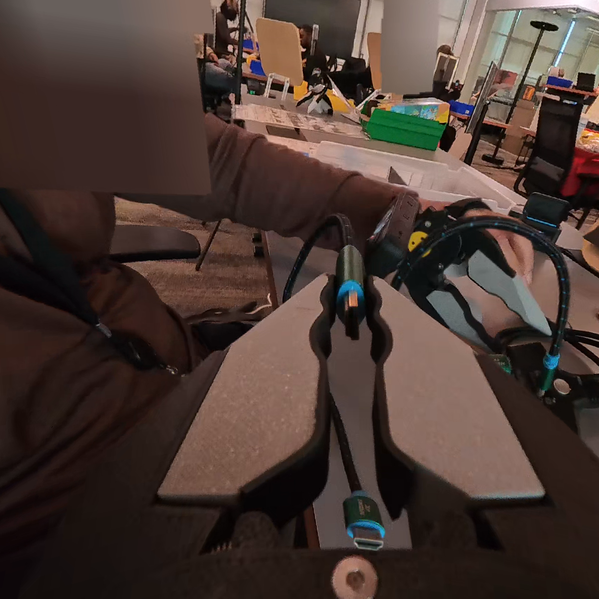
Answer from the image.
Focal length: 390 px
farther from camera: the switch at (521, 353) than the green box at (401, 128)? Return a boolean. false
Give the depth of point (37, 242) relative to the camera. Reply in plain English. From the lens, point (37, 242) is about 32.3cm away.
Where along the depth axis is point (68, 464), counting from the camera? Reply in plain English. From where the picture was taken, point (68, 464) is about 29.6cm away.
How much further from the lens than point (337, 356) is point (263, 310)? Reply in plain English. In this image, point (263, 310) is behind point (337, 356) by roughly 121.9cm.
From this vantage point, how far off is point (109, 331)? Reply in plain English. Point (109, 331) has a depth from the camera of 35.3cm.
What's the distance to point (29, 570) from the camera position? Reply in plain English. In this image, the depth of point (29, 570) is roughly 28.2cm.
From this vantage point, how far off is point (370, 392)? Reply in plain English. The depth at point (370, 392) is 32.5cm.
